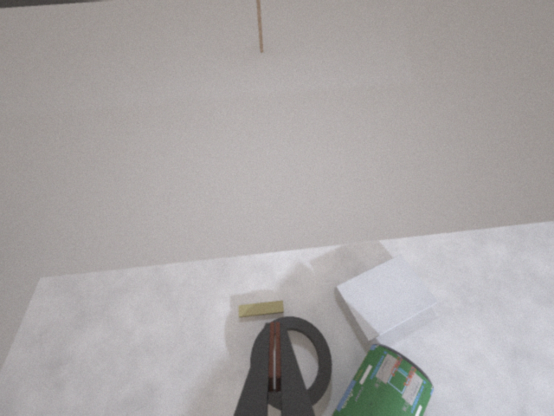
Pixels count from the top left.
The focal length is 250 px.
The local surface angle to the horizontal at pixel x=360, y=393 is 51°.
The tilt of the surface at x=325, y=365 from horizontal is 0°.
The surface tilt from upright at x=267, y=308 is 89°.
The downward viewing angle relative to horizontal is 56°.
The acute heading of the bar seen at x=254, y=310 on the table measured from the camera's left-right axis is 6°.
